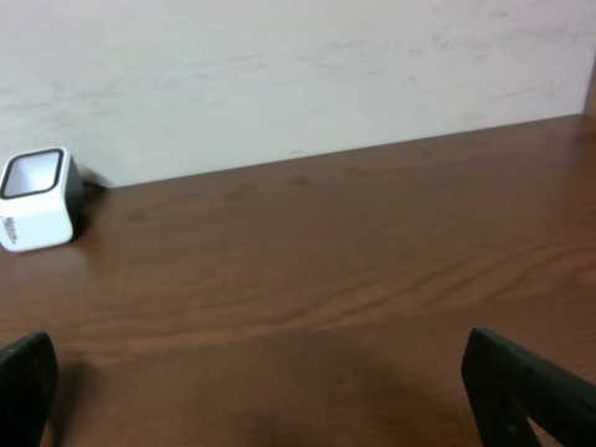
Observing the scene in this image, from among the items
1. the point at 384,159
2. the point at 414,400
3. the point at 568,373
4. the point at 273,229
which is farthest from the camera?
the point at 384,159

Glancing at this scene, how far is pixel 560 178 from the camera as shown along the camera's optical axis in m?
0.52

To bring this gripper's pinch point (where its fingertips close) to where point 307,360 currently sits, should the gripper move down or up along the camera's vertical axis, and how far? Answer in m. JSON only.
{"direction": "down", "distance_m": 0.069}

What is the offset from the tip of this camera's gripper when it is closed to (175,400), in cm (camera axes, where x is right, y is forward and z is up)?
(-7.7, 18.5, -9.2)

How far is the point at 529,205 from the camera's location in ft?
1.55

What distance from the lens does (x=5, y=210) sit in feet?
1.40

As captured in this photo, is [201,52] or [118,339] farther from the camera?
[201,52]

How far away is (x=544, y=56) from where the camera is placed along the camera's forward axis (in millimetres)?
645

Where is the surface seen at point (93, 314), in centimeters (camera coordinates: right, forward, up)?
(-19.3, 36.0, -8.6)

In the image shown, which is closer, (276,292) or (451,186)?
(276,292)

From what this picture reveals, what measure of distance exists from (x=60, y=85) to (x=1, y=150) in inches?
5.35

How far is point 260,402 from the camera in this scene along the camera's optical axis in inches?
10.87

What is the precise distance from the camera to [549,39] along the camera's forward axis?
63.2 cm

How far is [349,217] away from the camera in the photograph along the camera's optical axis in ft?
1.56

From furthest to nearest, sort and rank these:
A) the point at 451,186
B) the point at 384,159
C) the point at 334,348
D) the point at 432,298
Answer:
the point at 384,159, the point at 451,186, the point at 432,298, the point at 334,348

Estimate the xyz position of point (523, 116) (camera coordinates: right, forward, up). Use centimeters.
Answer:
(35.9, 68.6, 17.3)

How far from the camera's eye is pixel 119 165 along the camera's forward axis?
22.96 inches

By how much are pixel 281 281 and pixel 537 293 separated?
0.21 m

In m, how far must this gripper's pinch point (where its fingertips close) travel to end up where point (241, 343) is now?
0.24

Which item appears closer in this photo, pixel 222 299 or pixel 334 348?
pixel 334 348

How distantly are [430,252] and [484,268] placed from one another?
4.9 cm

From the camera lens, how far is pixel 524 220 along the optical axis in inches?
17.62

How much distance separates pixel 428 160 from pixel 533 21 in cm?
25.5

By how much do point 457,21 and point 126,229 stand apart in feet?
1.77

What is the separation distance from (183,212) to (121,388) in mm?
266

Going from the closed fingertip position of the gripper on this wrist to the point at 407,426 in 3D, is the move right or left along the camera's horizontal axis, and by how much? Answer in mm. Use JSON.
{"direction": "right", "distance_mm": 78}

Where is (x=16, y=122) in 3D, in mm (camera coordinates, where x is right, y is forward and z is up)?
(-392, 519, 141)
